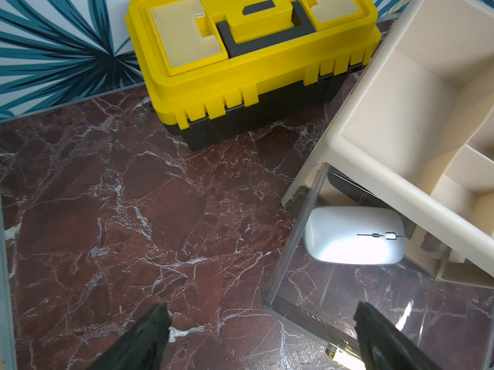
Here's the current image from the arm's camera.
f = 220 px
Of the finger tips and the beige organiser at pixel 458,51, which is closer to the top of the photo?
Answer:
The beige organiser at pixel 458,51.
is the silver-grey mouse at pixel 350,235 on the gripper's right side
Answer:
Yes.
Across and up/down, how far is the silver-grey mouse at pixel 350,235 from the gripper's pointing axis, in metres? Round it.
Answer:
right: 0.09; down: 0.05
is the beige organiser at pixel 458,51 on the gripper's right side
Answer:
Yes.
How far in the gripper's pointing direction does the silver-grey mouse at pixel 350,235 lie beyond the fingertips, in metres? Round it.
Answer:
0.11
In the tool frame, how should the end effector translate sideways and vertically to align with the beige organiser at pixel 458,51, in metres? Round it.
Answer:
right: 0.20; up: 0.11
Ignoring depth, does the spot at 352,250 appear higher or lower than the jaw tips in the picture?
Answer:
Higher.
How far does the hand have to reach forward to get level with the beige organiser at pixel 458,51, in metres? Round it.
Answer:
0.19
